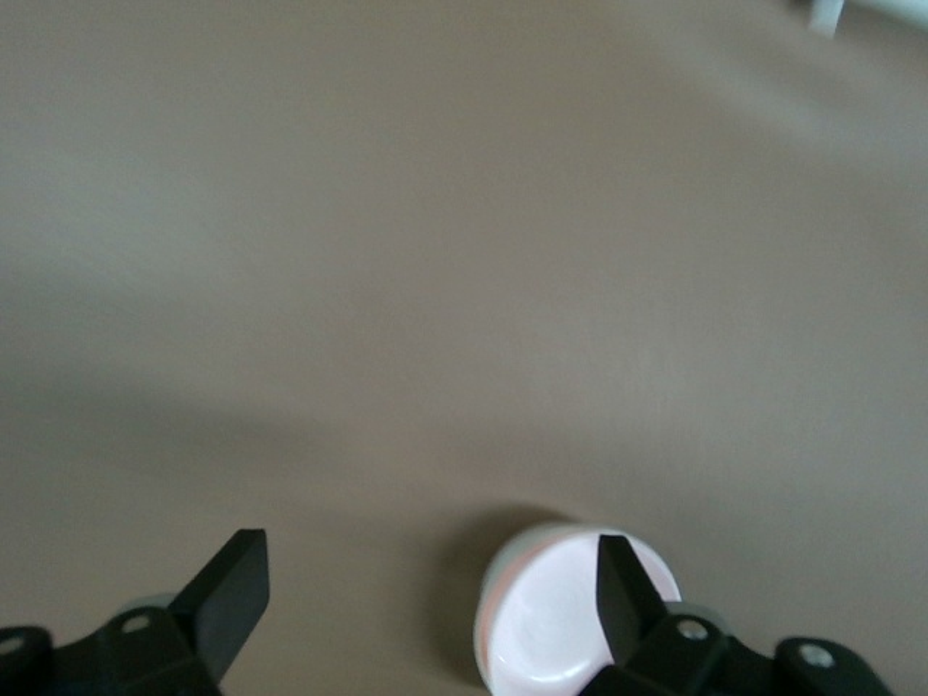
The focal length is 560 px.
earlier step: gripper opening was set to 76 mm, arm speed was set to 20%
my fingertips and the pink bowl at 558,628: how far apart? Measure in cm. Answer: Roughly 20.0 cm
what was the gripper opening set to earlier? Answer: 76 mm
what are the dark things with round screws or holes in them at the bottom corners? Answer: they're the black fingers of a gripper.
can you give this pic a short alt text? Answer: a black gripper reaching toward a white and pinkish round dish on a plain surface.
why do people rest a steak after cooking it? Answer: resting lets the juices settle so less runs out when you cut it.
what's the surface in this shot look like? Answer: it's a plain, smooth greyish-beige surface with some soft shadows and reflections.
